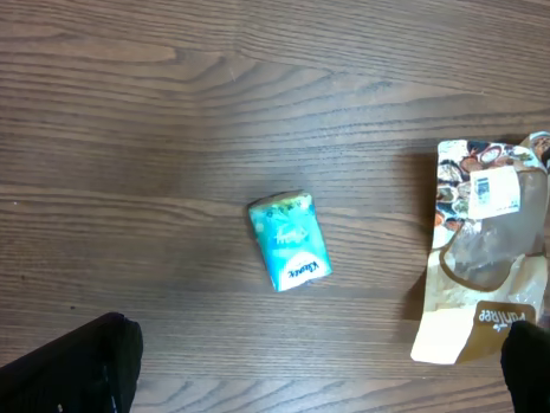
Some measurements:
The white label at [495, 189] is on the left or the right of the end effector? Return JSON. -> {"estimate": "right"}
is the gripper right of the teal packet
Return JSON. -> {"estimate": true}
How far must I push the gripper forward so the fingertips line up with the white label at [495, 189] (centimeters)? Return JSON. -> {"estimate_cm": 22.7}
